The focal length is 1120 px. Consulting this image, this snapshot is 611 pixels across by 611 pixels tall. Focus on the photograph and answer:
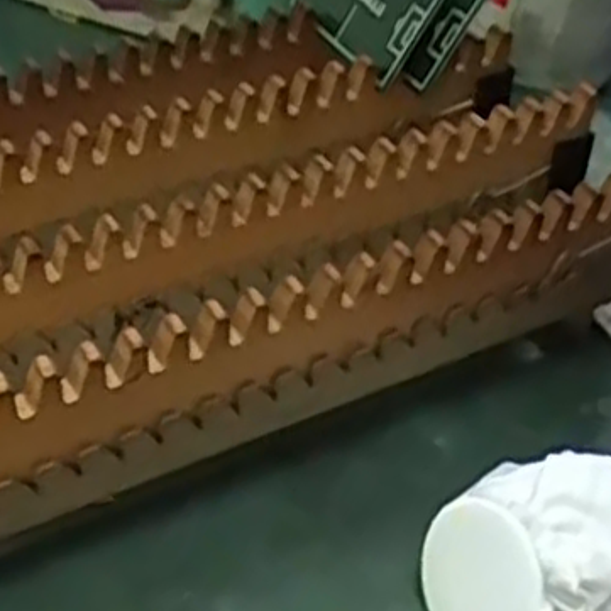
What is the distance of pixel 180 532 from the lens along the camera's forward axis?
0.382m

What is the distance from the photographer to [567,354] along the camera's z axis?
18.40 inches

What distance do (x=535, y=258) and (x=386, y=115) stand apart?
0.109m

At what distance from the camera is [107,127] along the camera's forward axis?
42.5 centimetres

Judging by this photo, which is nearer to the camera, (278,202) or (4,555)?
(4,555)

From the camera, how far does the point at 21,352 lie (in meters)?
0.388

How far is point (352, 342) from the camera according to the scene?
1.281 feet

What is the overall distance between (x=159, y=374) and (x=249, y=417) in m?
0.046

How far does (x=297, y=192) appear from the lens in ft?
1.356

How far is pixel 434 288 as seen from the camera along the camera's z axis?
398 millimetres

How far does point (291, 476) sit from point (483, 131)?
15.4 cm

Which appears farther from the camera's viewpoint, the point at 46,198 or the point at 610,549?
the point at 46,198

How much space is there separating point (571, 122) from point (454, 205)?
0.198 feet

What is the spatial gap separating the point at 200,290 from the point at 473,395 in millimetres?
117

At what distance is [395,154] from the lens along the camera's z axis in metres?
0.429

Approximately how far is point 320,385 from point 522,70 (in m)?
0.311

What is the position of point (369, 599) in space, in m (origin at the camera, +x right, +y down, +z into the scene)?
(0.022, 0.099, 0.373)

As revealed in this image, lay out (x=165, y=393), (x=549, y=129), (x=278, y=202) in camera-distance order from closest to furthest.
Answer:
1. (x=165, y=393)
2. (x=278, y=202)
3. (x=549, y=129)

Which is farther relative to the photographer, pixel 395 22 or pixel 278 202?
pixel 395 22

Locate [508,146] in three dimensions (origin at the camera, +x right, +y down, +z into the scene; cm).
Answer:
(8.1, -6.3, 45.4)

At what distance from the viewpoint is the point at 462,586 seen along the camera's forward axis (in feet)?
1.156

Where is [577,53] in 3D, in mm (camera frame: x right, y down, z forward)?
(149, -138, 624)

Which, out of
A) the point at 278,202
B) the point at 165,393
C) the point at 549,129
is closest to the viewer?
the point at 165,393
